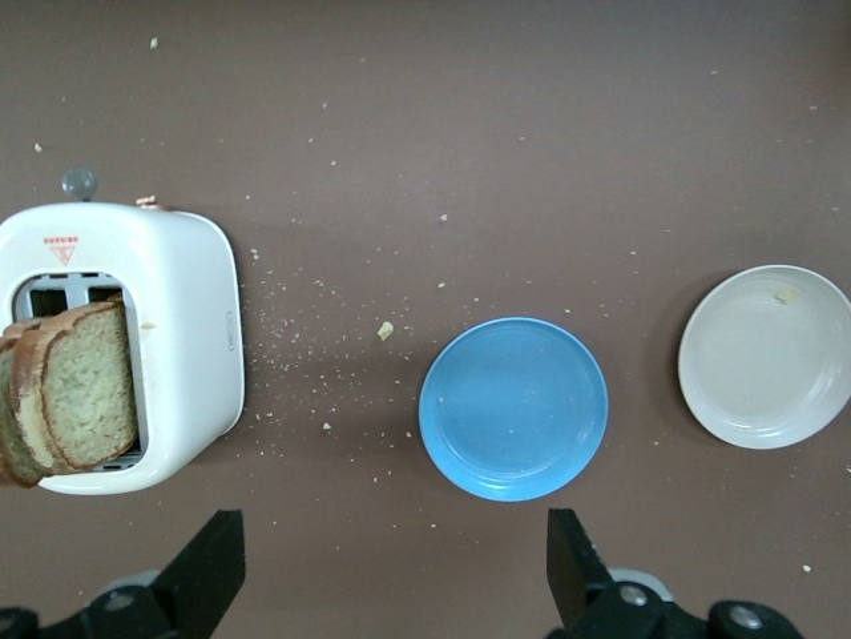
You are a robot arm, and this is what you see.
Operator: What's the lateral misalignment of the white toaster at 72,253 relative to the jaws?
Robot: 9.7 inches to the left or so.
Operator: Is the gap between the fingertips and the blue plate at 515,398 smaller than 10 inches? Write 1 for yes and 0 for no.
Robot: 0
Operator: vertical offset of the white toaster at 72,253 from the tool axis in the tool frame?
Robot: Should be 3.8 inches up.
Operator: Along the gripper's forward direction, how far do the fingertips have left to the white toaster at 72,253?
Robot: 8.3 inches from the fingertips.
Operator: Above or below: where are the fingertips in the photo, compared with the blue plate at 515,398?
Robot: The fingertips appear below the blue plate at 515,398 in the photo.
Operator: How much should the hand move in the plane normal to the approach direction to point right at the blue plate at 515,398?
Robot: It's 4.0 inches to the right and 2.0 inches down.
